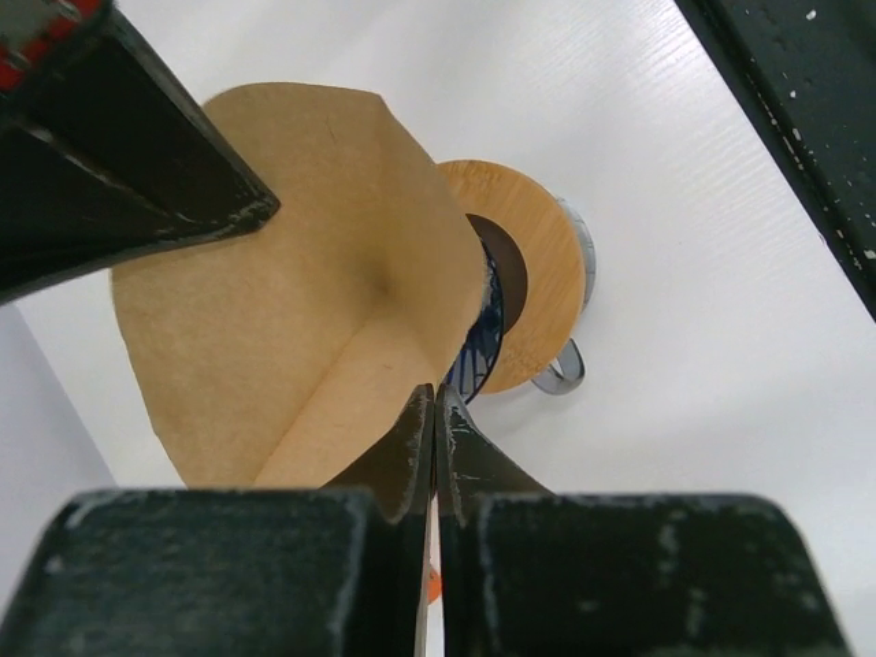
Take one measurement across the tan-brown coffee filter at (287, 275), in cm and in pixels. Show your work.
Physical span ≈ 10.6 cm
Edges: (144, 396), (428, 157)
Span in the image = √((428 - 144)² + (396 - 157)²) = 371 px
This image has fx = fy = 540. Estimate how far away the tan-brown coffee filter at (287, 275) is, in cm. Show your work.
Distance = focal length · physical span / span in the image = 540 · 10.6 / 371 = 15.4 cm
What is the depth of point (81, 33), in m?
0.079
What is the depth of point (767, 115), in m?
0.294
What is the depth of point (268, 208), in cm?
15.5
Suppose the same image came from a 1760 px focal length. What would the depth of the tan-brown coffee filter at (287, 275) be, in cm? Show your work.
Distance = focal length · physical span / span in the image = 1760 · 10.6 / 371 = 50.3 cm
